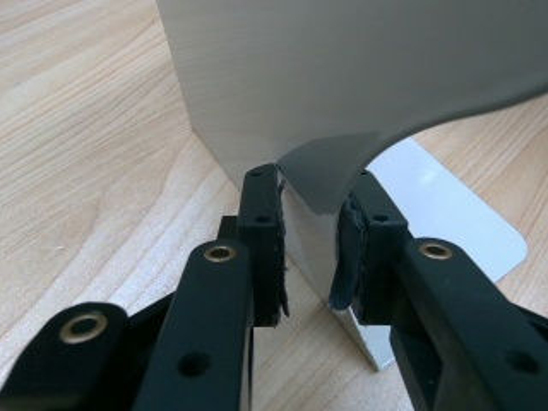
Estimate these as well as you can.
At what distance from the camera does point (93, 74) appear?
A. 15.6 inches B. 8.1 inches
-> B
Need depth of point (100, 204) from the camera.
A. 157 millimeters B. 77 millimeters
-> A
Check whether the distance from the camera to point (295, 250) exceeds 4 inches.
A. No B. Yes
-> B
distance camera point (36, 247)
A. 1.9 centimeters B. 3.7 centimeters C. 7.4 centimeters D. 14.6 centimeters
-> D
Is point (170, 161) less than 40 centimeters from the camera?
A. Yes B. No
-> A
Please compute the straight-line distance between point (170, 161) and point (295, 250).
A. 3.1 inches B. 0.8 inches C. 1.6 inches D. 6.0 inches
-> A
